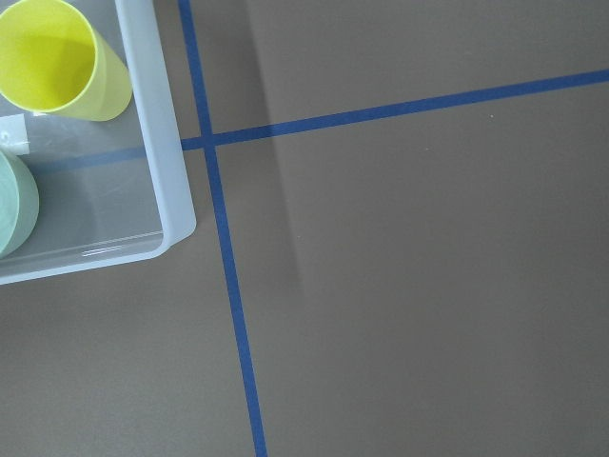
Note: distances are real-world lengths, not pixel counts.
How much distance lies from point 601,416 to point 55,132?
0.532m

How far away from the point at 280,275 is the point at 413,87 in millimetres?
195

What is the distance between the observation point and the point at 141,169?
377 mm

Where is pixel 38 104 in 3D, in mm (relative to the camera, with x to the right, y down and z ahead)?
(-196, -93, 324)

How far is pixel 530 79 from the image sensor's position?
1.212ft

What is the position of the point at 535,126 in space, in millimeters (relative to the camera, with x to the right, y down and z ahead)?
(193, -88, 371)

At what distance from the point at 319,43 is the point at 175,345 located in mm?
285

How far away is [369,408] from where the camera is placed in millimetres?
385

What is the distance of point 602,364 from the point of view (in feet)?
1.248

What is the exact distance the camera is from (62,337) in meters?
0.386

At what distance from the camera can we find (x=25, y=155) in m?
0.380

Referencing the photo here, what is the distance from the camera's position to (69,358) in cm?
38.7

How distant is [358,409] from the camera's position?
1.265 ft

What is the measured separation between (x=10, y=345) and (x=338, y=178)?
1.055 ft

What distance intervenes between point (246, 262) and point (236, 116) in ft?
0.407

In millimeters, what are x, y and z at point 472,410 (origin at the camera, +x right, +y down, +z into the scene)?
(145, 156, 384)

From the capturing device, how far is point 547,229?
0.376 m

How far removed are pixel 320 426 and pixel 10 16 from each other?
385 mm
